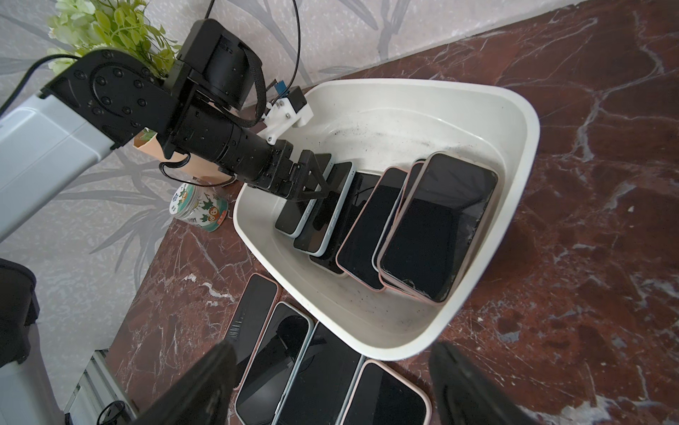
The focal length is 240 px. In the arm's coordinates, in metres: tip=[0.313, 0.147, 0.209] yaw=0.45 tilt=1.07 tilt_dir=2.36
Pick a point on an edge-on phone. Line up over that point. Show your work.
Edge-on phone: at (277, 359)
Where the gripper would land: (413, 354)
Gap right in the picture ≈ -0.203 m
Gap up in the picture ≈ -0.005 m
Picture right, in the arm's axes = (cos(yaw), sin(yaw)) = (cos(0.45), sin(0.45)) = (0.900, 0.435)
Picture up, in the arm's axes = (-sin(yaw), cos(yaw)) = (-0.435, 0.900)
Move = gap right × picture right + gap up × picture up = -0.203 × (0.900, 0.435) + (-0.005) × (-0.435, 0.900) = (-0.181, -0.093) m
Target = tip + move = (0.313, 0.147) + (-0.181, -0.093) = (0.132, 0.054) m
Distance to move = √((-0.181)² + (-0.093)²) = 0.203 m
Lined up already (within 0.02 m)? 0.203 ≥ 0.02, so no
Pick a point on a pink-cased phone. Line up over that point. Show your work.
Pink-cased phone: at (408, 384)
Where the gripper would land: (413, 354)
Gap right in the picture ≈ -0.027 m
Gap up in the picture ≈ -0.024 m
Picture right, in the arm's axes = (cos(yaw), sin(yaw)) = (cos(0.45), sin(0.45)) = (0.900, 0.435)
Picture up, in the arm's axes = (-sin(yaw), cos(yaw)) = (-0.435, 0.900)
Move = gap right × picture right + gap up × picture up = -0.027 × (0.900, 0.435) + (-0.024) × (-0.435, 0.900) = (-0.014, -0.033) m
Target = tip + move = (0.313, 0.147) + (-0.014, -0.033) = (0.299, 0.114) m
Distance to move = √((-0.014)² + (-0.033)²) = 0.036 m
Lined up already (within 0.02 m)? 0.036 ≥ 0.02, so no
